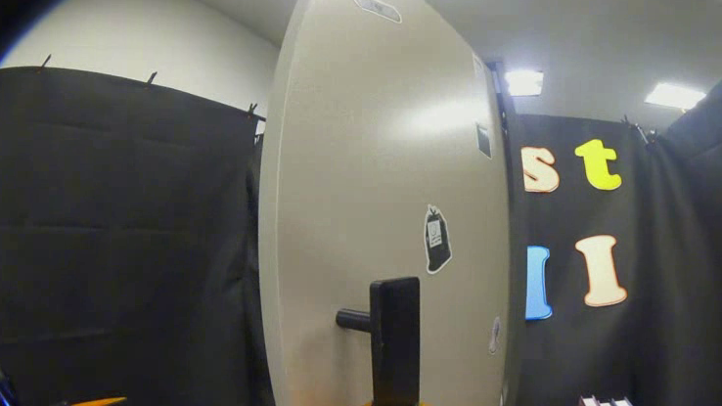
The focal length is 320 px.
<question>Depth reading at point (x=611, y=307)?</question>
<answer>78.0 cm.</answer>
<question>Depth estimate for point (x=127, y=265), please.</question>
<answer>77.6 cm.</answer>
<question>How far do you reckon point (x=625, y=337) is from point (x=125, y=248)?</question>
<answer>172.5 cm.</answer>
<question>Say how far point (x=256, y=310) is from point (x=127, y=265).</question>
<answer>55.4 cm.</answer>
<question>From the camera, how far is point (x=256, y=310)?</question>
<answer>111.8 cm.</answer>
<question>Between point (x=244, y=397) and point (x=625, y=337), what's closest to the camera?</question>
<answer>Point (x=625, y=337).</answer>
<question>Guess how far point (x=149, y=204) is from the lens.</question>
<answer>90.3 cm.</answer>
